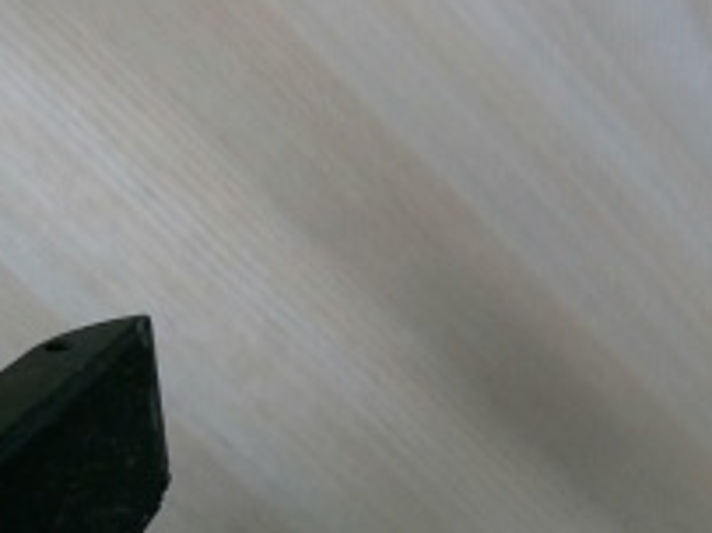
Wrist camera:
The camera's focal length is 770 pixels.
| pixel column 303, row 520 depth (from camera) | 17.7 cm |
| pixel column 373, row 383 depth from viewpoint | 17.3 cm |
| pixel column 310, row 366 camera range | 17.4 cm |
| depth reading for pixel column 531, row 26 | 16.4 cm |
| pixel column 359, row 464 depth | 17.5 cm |
